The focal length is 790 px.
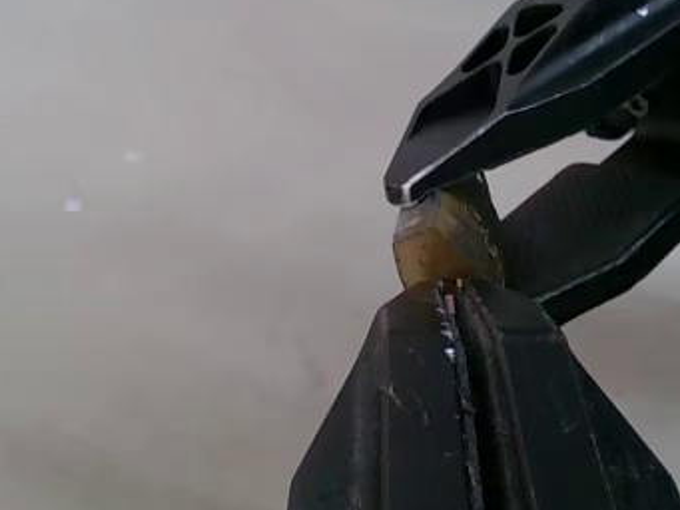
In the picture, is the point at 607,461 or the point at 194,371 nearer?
the point at 607,461

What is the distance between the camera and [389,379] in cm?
7.1

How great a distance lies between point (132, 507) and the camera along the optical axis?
0.169 meters

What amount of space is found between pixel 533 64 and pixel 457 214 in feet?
0.086

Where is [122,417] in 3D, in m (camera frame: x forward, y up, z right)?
(0.185, -0.038, -0.050)

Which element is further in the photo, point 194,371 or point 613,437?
point 194,371

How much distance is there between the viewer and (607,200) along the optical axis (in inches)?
5.65

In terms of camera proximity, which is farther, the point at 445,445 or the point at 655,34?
the point at 655,34

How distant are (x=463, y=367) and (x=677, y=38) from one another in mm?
80

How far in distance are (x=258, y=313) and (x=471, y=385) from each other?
0.157 metres

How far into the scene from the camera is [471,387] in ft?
0.234

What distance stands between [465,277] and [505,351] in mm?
27

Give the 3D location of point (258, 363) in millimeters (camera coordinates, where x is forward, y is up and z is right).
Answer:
(211, -29, -21)

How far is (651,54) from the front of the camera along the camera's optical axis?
0.394ft

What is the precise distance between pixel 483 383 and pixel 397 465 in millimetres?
12

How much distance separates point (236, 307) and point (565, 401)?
6.45 inches

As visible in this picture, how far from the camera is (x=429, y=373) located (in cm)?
7.2

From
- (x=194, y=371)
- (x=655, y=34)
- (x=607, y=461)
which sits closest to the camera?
(x=607, y=461)

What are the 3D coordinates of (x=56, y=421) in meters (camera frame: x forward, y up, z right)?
(0.179, -0.037, -0.063)

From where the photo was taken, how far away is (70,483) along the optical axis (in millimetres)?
169

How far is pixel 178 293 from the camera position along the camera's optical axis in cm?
22.1

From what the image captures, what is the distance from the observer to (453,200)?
10.2 cm

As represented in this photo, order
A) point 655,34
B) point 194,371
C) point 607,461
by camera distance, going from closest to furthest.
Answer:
point 607,461 → point 655,34 → point 194,371
